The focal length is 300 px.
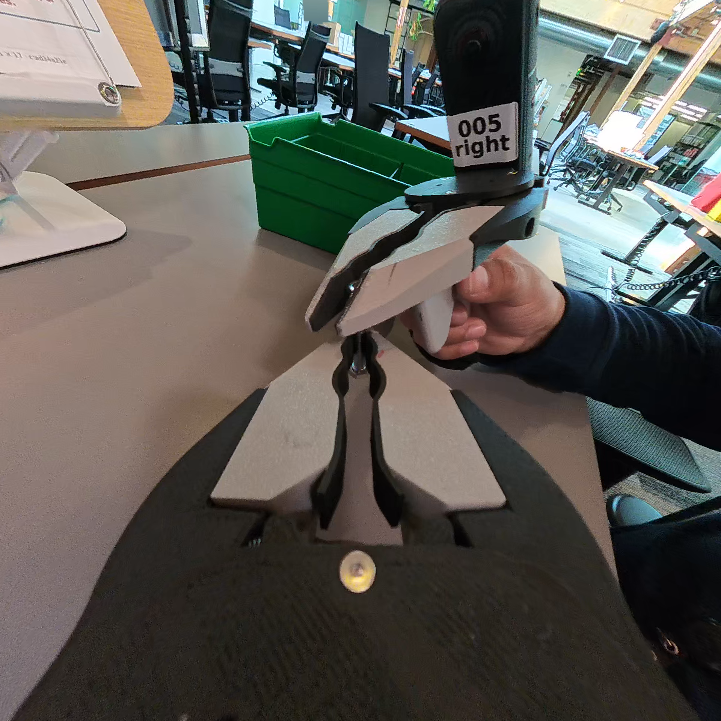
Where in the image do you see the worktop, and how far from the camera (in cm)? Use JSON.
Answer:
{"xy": [156, 331], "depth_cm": 22.9}

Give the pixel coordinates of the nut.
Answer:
(357,368)

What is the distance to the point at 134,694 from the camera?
1.51 inches

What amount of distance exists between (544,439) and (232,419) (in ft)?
0.829

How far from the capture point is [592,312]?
0.744ft

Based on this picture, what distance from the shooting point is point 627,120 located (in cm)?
478.5

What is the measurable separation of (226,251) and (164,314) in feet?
0.374

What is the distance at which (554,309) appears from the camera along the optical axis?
0.701 ft

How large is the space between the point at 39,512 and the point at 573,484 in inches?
12.58

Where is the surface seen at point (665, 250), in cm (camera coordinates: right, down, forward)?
(374.1, -135.1, 370.9)

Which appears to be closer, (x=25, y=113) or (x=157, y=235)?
(x=25, y=113)

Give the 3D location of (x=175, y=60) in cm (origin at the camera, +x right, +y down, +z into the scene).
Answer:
(-125.8, -203.9, 205.7)

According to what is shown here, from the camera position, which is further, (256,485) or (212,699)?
(256,485)

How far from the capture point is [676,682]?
19.5 centimetres

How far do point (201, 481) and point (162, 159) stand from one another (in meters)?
0.564

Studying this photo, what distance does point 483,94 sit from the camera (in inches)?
6.24

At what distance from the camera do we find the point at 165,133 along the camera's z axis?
1.724ft

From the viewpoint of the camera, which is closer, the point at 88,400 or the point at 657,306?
the point at 88,400

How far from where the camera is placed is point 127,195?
35.3cm
